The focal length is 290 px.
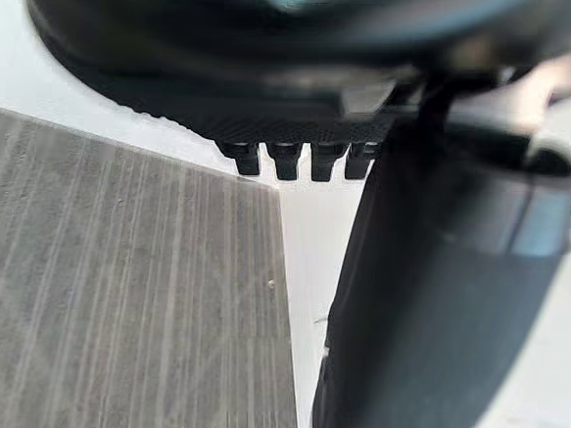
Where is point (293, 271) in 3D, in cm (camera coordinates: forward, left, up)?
(72.9, -2.1, -14.5)

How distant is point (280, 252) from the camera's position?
2.550 ft

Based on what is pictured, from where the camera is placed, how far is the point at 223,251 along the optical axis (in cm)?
69.6

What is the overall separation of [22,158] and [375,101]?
742 millimetres

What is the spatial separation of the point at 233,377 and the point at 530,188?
0.646 metres

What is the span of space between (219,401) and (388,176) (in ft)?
2.061

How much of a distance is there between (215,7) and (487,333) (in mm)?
62

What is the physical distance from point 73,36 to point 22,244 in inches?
24.79

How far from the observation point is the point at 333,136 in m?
0.067

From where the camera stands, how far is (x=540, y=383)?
0.279 meters

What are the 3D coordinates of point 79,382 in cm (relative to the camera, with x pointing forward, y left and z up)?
(46.7, 32.2, -26.5)

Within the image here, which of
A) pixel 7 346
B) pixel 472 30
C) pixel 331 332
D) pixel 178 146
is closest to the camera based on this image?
pixel 472 30

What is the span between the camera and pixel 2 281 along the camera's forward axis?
479 mm

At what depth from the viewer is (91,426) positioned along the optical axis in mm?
449

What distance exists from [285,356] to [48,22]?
699 millimetres

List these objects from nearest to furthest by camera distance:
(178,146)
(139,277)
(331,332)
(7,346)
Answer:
(331,332) < (7,346) < (139,277) < (178,146)

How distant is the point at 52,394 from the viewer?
1.460ft

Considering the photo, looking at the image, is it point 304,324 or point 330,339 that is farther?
point 304,324

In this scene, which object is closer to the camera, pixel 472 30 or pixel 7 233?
pixel 472 30

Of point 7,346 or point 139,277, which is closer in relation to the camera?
point 7,346

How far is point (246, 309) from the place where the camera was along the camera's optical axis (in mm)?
656

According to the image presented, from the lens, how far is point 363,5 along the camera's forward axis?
3.9 centimetres

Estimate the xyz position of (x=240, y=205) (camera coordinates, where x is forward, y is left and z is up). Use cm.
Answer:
(78.4, 11.8, 2.4)
